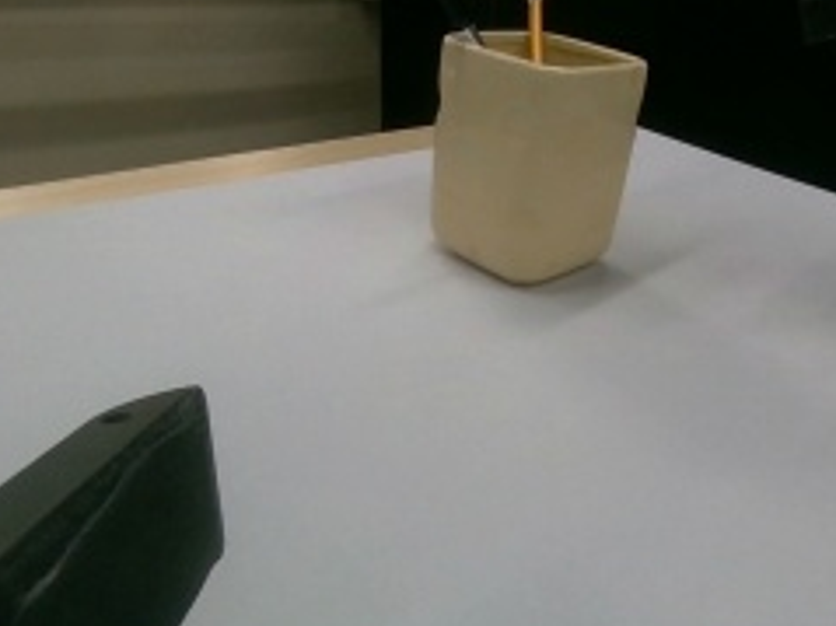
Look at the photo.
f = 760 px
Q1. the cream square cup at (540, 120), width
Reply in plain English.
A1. Somewhere near 0.098 metres.

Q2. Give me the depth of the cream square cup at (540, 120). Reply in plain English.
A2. It's 0.346 metres away.

